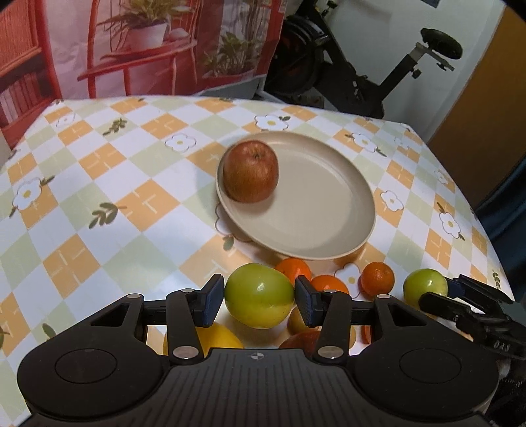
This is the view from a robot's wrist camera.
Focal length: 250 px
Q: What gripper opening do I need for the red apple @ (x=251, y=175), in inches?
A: Looks like 2 inches.
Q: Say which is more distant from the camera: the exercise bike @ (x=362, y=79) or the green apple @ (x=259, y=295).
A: My answer is the exercise bike.
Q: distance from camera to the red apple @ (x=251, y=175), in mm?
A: 237 millimetres from the camera.
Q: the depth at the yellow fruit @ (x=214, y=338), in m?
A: Approximately 0.14 metres.
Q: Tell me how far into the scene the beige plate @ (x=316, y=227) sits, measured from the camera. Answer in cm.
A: 27 centimetres.
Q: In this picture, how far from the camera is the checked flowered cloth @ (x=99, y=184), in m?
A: Depth: 0.25 metres.
